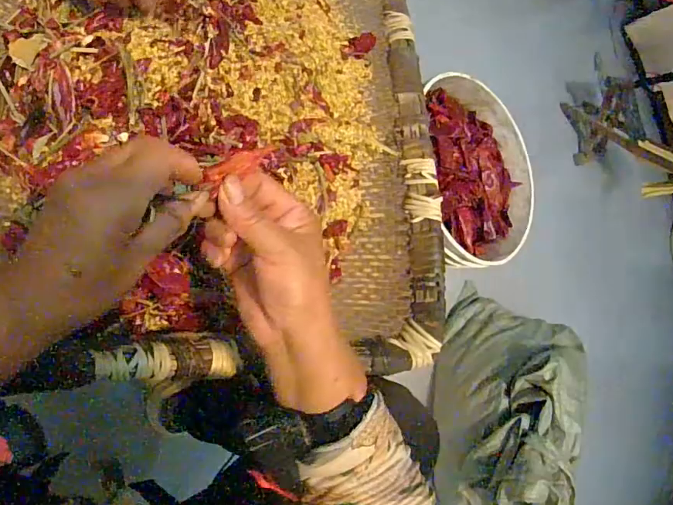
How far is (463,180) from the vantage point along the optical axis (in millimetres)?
675

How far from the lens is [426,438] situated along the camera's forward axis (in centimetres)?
42.9

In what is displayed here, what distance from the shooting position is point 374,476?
32.7 cm

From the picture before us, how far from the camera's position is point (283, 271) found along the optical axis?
29.5 centimetres

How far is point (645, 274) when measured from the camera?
80.29 inches

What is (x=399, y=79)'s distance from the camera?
0.598m

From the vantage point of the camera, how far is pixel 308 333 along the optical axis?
31.1 centimetres
